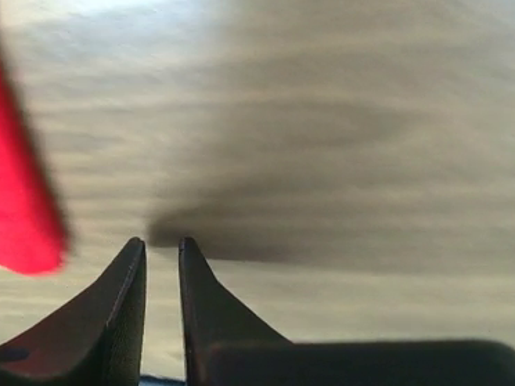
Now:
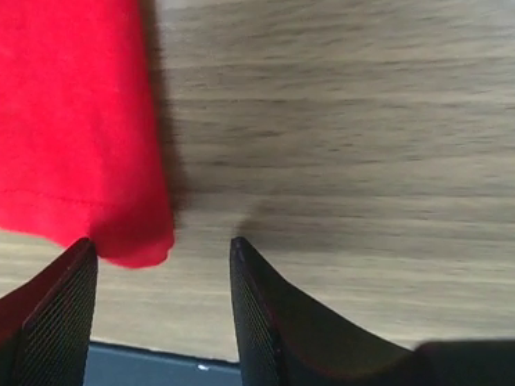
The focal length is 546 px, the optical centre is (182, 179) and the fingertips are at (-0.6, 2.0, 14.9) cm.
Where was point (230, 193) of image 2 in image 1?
[103, 199]
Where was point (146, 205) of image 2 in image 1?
[28, 212]
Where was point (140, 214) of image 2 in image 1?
[26, 221]
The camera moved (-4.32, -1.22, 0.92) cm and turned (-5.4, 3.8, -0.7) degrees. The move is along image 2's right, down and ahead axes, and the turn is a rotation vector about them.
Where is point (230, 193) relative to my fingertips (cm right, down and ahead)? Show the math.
Same point in image 1: (103, 199)
Lens distortion: small
Corrected for the turn = (103, 199) rotated by (5.4, -3.8, 0.7) degrees = (66, 146)
Parallax in x = 66 − 230 = -164 px
Pixels from centre = 66 − 182 = -116 px
Depth = (focal length × move right − pixels from centre × move ahead) / parallax = (546 × (-4.32) − (-116) × 0.92) / (-164) = (-2358.72 − (-106.72)) / (-164) = -2252 / (-164) = 13.7 cm
Right of the camera = (x − centre x) × depth / focal length = (230 − 182) × 13.7 / 546 = 1.2 cm
Down from the camera = (y − centre y) × depth / focal length = (193 − 179) × 13.7 / 546 = 0.4 cm
Offset = (right, down, depth) − fingertips = (1.2, 0.4, 13.7) − (-0.6, 2.0, 14.9) = (1.8, -1.6, -1.2) cm
Between the fingers? no
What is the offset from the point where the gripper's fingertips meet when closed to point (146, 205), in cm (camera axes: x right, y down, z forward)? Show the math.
Same point in image 1: (28, 212)
Lens distortion: small
Corrected for the turn = (28, 212) rotated by (5.4, -3.8, 0.7) degrees = (-12, 158)
Parallax in x = -12 − 146 = -158 px
Pixels from centre = -12 − 182 = -194 px
Depth = (focal length × move right − pixels from centre × move ahead) / parallax = (546 × (-4.32) − (-194) × 0.92) / (-158) = (-2358.72 − (-178.48)) / (-158) = -2180.24 / (-158) = 13.8 cm
Right of the camera = (x − centre x) × depth / focal length = (146 − 182) × 13.8 / 546 = -0.9 cm
Down from the camera = (y − centre y) × depth / focal length = (205 − 179) × 13.8 / 546 = 0.7 cm
Offset = (right, down, depth) − fingertips = (-0.9, 0.7, 13.8) − (-0.6, 2.0, 14.9) = (-0.3, -1.3, -1.1) cm
Between the fingers? maybe
